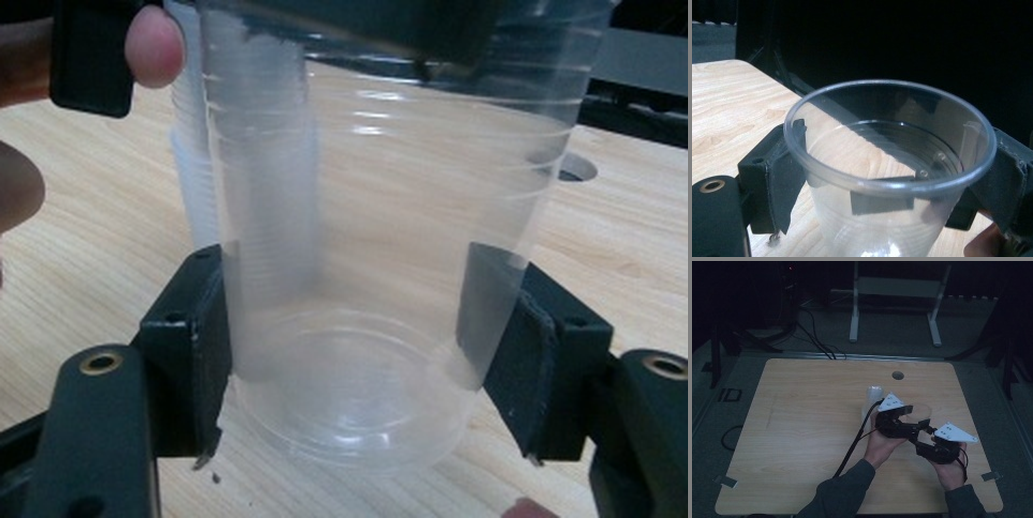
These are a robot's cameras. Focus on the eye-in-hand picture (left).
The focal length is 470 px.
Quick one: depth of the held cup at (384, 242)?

approx. 7 centimeters

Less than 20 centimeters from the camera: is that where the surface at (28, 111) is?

nope

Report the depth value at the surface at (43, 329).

approx. 24 centimeters

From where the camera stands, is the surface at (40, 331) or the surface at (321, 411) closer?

the surface at (321, 411)

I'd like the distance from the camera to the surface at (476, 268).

approx. 8 centimeters

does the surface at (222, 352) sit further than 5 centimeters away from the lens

yep

